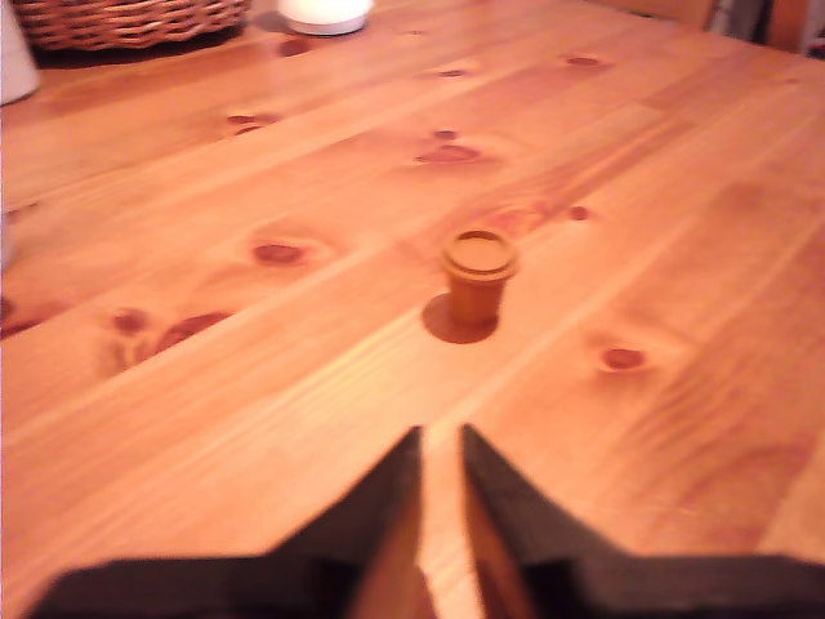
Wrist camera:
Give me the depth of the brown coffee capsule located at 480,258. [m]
About 0.210 m from the camera.
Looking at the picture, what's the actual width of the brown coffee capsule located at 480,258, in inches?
Looks like 1.0 in.
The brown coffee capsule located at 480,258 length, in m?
Probably 0.035 m.
